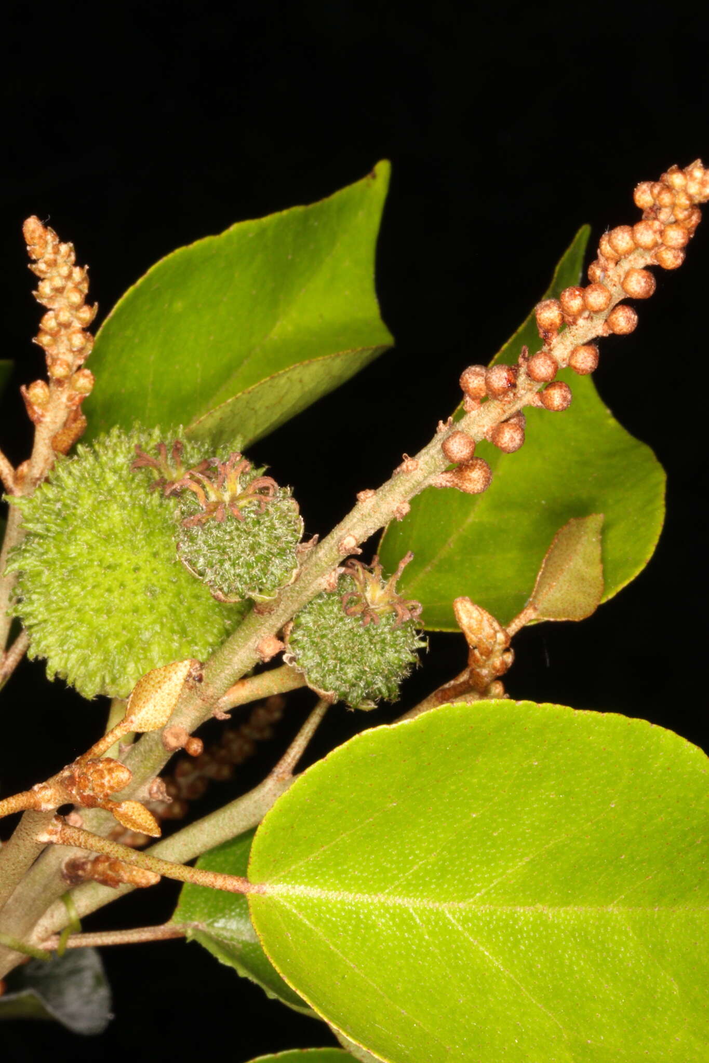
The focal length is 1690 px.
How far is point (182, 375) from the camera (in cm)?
10.5
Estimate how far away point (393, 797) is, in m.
0.083
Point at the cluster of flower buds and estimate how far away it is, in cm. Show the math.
Location: (61, 332)
Edges: (52, 230), (67, 451)
Size in the image = √((67 - 52)² + (451 - 230)²) = 222 px
Actual size ≈ 1.2 cm
Depth = focal length · actual size / size in the image = 1690 · 1.2 / 222 = 9.1 cm
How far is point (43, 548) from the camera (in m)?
0.091
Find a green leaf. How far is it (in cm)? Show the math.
Location: (533, 501)
Edges: (424, 622), (612, 418)
Size in the image = √((612 - 424)² + (622 - 418)²) = 277 px
Actual size ≈ 1.7 cm
Depth = focal length · actual size / size in the image = 1690 · 1.7 / 277 = 10.4 cm
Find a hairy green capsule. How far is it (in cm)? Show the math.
Location: (111, 568)
Edges: (103, 436), (120, 695)
Size in the image = √((120 - 103)² + (695 - 436)²) = 260 px
Actual size ≈ 1.4 cm
Depth = focal length · actual size / size in the image = 1690 · 1.4 / 260 = 9.1 cm
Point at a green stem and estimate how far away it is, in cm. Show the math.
Location: (143, 859)
Edges: (42, 833), (257, 891)
Size in the image = √((257 - 42)² + (891 - 833)²) = 223 px
Actual size ≈ 1.1 cm
Depth = focal length · actual size / size in the image = 1690 · 1.1 / 223 = 8.3 cm
